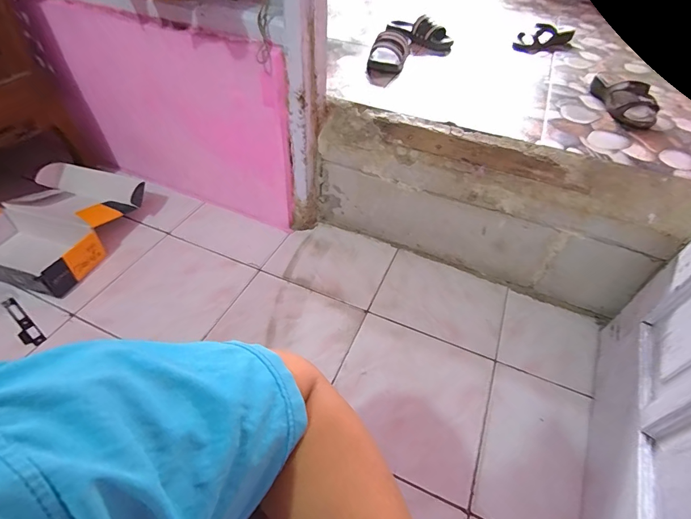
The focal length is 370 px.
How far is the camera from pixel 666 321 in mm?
622

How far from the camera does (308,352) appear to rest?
793mm

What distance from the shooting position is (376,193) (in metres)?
0.935

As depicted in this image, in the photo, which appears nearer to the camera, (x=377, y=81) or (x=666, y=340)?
(x=666, y=340)

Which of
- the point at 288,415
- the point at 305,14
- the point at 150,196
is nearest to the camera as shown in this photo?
the point at 288,415

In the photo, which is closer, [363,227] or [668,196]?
[668,196]

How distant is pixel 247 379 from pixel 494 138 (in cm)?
77.4

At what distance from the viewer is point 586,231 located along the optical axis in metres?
0.768

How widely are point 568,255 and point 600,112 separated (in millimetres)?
378

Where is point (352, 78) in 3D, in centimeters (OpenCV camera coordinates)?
(1.9, -49.8, 100.4)

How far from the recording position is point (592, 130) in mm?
842

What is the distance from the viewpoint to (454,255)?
96.5 centimetres

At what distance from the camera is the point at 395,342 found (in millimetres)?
810

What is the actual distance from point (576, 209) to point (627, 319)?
250 mm

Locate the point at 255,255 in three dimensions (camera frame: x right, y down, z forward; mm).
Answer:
(-244, -10, 985)

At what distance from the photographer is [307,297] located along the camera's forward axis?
887 millimetres

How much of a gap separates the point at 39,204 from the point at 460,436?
47.88 inches

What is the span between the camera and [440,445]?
682 millimetres

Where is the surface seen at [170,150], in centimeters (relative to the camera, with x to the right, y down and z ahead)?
(-54.5, -33.8, 113.8)

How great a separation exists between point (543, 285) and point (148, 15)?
1130 millimetres

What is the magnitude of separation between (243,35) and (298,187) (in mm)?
355

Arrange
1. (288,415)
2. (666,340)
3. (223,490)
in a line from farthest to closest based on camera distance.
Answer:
(666,340), (288,415), (223,490)

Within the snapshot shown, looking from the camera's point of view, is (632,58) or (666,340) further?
(632,58)
